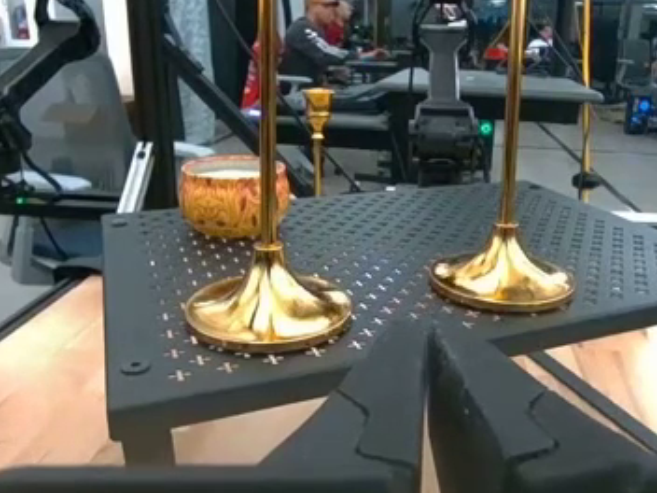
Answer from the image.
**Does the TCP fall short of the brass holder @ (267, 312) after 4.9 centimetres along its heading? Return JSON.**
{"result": true}

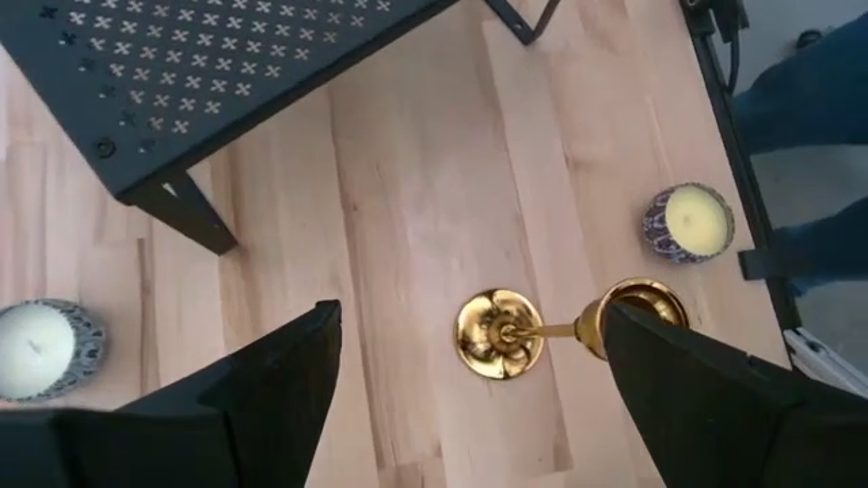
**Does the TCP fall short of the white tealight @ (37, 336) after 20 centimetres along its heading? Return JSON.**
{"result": false}

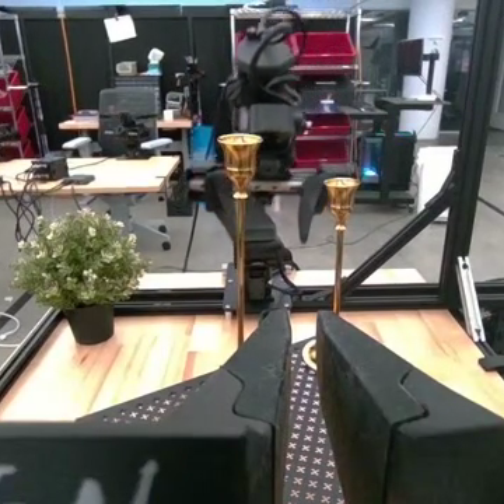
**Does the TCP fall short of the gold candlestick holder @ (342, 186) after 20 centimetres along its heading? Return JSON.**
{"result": true}

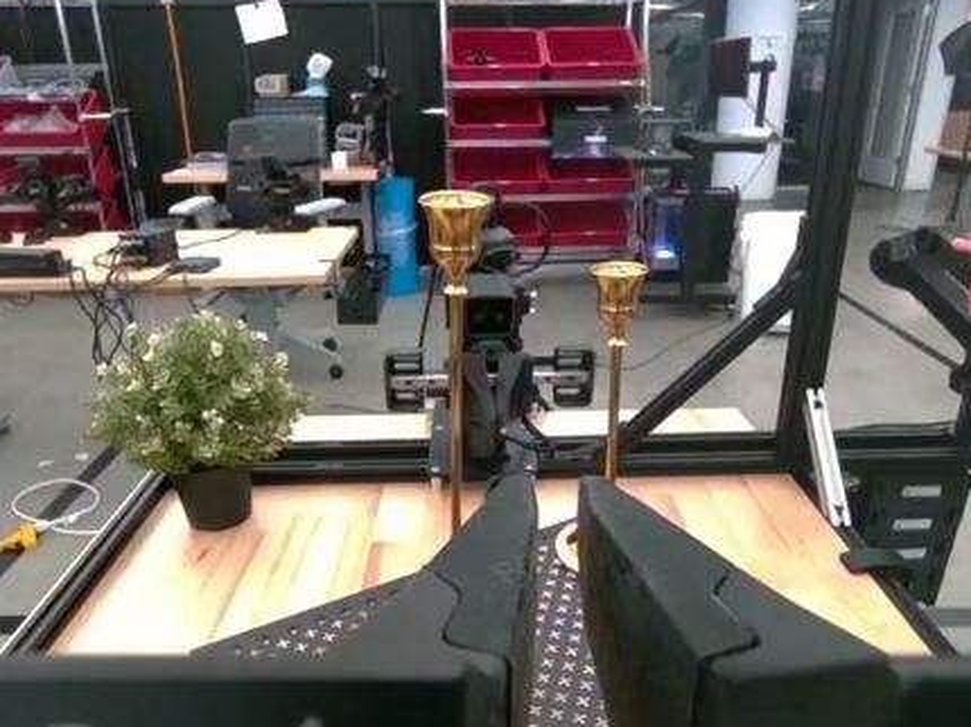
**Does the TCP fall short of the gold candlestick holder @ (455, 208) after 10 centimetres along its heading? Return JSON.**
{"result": true}

